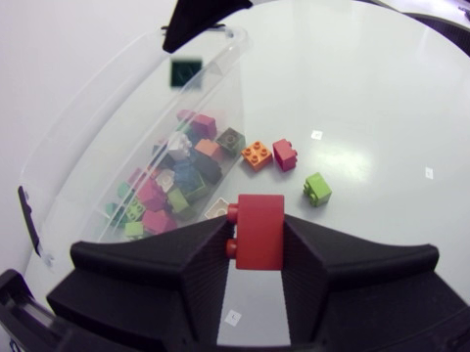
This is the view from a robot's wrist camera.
* **the orange brick at pixel (256, 154) width:** 1.4 inches
* **spatial distance the lime brick at pixel (317, 188) to the loose red brick at pixel (284, 154):** 2.5 inches
* **which nearer the lime brick at pixel (317, 188) or the orange brick at pixel (256, 154):** The lime brick
